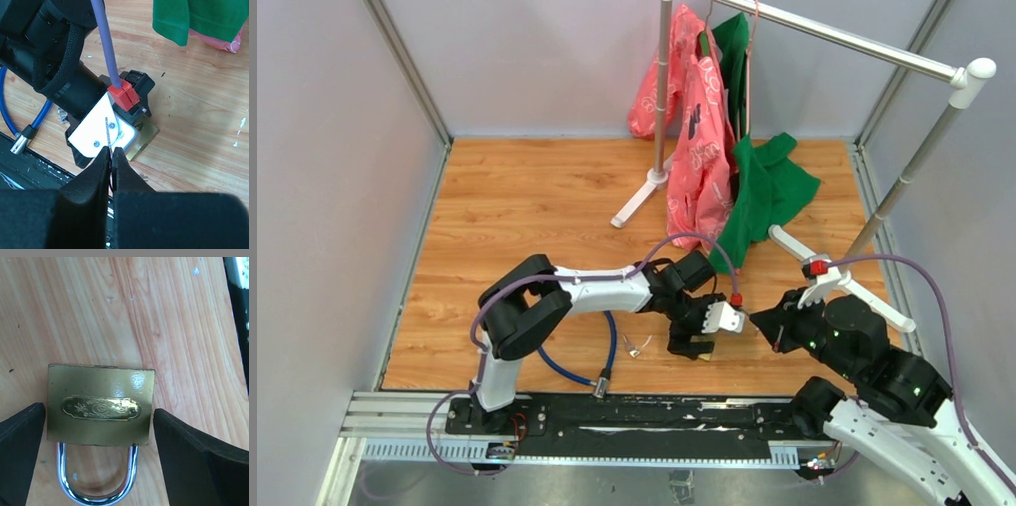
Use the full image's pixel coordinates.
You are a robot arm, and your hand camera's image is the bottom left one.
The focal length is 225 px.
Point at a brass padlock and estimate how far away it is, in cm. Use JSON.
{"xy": [99, 408], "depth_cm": 14.0}
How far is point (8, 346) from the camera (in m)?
0.146
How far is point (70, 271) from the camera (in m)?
0.140
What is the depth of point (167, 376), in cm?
15.4
